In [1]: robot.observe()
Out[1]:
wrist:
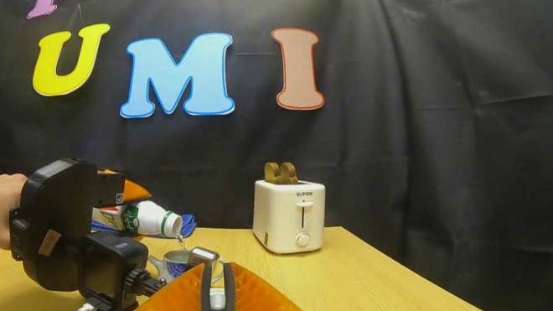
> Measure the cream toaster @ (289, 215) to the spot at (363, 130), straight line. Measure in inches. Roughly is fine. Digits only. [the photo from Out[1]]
17
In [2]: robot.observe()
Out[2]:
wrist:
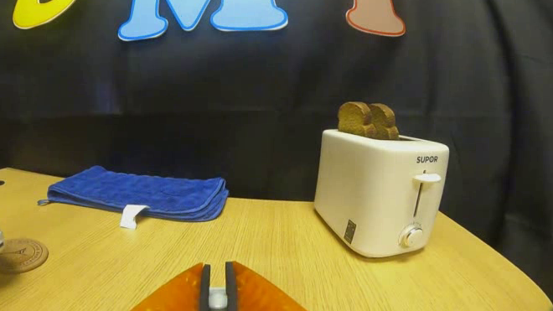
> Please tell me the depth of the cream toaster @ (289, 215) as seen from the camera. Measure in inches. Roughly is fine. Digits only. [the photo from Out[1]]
21
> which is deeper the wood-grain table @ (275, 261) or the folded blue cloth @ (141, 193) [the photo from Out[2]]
folded blue cloth
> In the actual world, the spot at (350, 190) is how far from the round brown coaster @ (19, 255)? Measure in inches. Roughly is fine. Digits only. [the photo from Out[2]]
18
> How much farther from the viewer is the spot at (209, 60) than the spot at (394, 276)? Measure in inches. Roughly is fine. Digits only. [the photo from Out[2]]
8
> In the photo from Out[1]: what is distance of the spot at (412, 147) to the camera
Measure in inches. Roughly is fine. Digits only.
29
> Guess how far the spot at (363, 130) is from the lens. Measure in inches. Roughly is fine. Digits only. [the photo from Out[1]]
32
